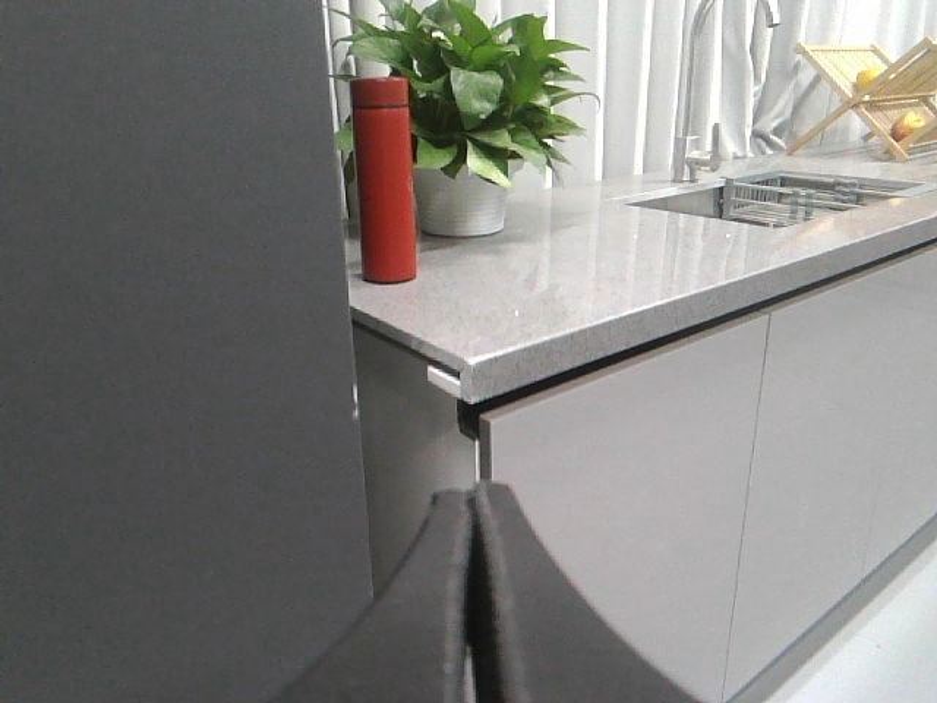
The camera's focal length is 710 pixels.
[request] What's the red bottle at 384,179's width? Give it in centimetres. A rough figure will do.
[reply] About 6 cm.
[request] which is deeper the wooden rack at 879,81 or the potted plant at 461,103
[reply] It would be the wooden rack.
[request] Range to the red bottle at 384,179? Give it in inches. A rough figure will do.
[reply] Its depth is about 32 in.
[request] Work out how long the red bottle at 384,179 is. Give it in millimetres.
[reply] It measures roughly 238 mm.
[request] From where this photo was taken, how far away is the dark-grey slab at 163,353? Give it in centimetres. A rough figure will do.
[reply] It's about 37 cm away.
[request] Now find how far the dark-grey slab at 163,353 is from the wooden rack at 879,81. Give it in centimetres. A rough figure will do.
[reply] Estimated: 185 cm.
